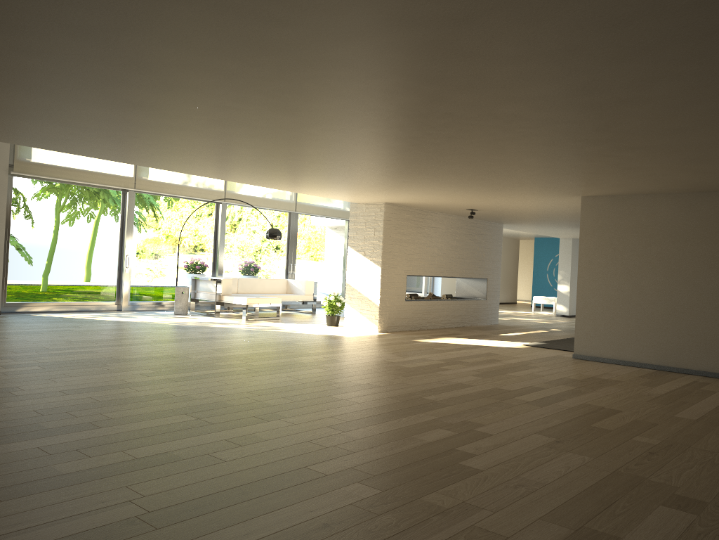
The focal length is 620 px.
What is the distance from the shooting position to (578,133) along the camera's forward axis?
427 centimetres

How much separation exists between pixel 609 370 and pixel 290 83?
16.0ft

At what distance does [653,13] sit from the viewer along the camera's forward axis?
231 cm

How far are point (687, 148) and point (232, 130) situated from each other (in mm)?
3386

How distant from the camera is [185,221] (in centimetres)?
1155

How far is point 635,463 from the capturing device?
3297mm

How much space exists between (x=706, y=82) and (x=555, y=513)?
2.18 meters

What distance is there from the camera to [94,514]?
229 centimetres

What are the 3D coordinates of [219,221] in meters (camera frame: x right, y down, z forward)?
(-2.71, -0.77, 12.03)

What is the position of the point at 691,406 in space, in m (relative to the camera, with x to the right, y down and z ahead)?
(2.63, 1.14, 4.93)

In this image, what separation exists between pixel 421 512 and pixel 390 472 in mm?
480

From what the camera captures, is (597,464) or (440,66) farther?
(597,464)

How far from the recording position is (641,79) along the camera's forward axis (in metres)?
3.07

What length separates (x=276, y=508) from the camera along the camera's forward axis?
2.43 metres

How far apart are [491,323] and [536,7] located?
10.0 meters

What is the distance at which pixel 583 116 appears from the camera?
382 cm

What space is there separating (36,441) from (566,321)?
12426 millimetres

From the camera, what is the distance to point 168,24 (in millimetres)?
2675

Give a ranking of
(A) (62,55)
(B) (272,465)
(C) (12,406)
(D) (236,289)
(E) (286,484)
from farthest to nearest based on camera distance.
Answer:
(D) (236,289) → (C) (12,406) → (A) (62,55) → (B) (272,465) → (E) (286,484)

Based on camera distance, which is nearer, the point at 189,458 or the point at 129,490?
the point at 129,490

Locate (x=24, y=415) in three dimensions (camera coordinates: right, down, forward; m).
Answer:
(-1.95, 0.89, 3.62)

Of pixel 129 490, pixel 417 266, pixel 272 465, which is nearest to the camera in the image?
pixel 129 490

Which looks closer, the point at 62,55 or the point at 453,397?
the point at 62,55
